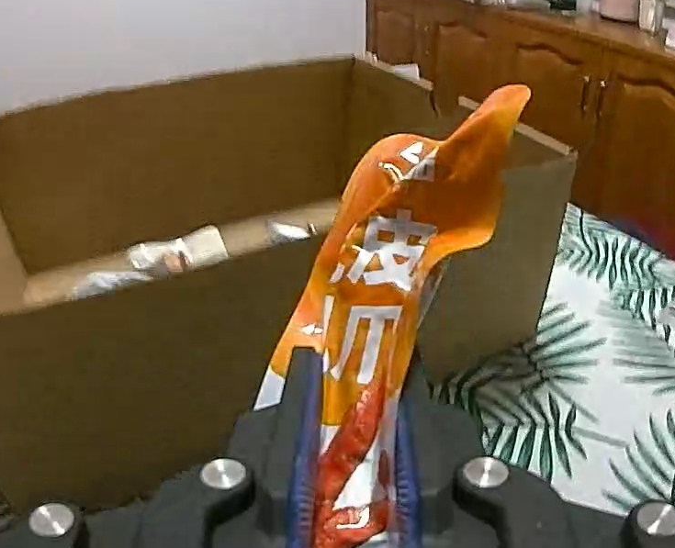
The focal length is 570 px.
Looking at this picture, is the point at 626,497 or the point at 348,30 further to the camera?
the point at 348,30

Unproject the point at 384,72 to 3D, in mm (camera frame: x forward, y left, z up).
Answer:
(399, -34, 149)

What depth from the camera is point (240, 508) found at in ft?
0.264

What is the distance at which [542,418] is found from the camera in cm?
28.5

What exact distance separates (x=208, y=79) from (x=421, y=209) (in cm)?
31.3

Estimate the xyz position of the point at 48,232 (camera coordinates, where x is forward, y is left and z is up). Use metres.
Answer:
(0.382, 0.217, 0.027)

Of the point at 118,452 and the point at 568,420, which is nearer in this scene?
the point at 118,452

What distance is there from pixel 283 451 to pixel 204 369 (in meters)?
0.132

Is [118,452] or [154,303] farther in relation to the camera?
[118,452]

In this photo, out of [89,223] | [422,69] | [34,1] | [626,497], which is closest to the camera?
[626,497]

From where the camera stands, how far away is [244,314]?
20.9cm

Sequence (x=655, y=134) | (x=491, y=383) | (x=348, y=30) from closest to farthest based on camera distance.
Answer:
(x=491, y=383), (x=655, y=134), (x=348, y=30)

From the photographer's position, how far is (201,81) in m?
0.386

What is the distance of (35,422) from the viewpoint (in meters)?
0.191

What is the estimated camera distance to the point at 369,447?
0.108 m

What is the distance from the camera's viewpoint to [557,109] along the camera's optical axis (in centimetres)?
155.6

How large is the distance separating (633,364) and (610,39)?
132.9cm

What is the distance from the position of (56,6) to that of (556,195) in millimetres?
1927

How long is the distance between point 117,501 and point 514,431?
20.1 centimetres

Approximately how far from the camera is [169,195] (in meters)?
0.417

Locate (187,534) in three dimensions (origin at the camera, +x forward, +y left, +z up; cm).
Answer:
(7.0, 2.1, -3.6)

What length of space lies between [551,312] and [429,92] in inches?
6.66

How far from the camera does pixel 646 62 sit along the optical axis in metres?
1.229
